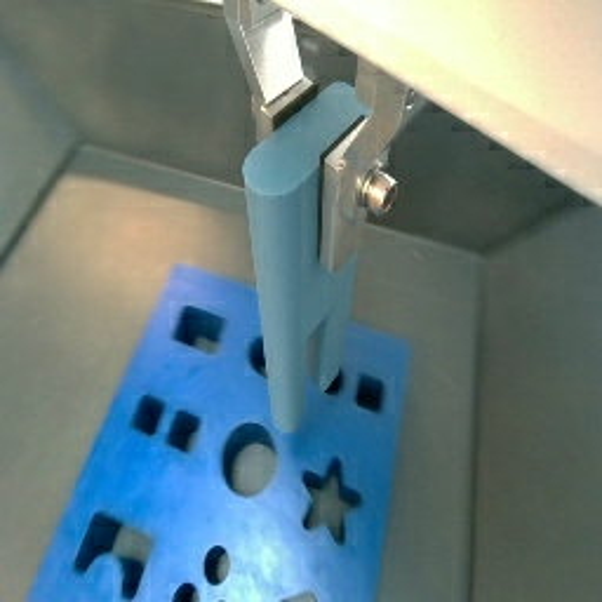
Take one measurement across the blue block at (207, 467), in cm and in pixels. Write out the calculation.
Actual span: about 22.7 cm
Endpoints: (101, 430), (383, 528)
Apparent span = sqrt((383 - 101)^2 + (528 - 430)^2) = 299 px
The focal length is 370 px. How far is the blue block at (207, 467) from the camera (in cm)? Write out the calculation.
Distance from the camera = focal length * actual span / apparent span = 370 * 22.7 / 299 = 28.1 cm
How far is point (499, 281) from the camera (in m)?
0.38
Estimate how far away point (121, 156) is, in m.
0.49
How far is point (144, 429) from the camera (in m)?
0.31
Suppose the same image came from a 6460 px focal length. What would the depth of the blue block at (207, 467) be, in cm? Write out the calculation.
Distance from the camera = focal length * actual span / apparent span = 6460 * 22.7 / 299 = 490.4 cm
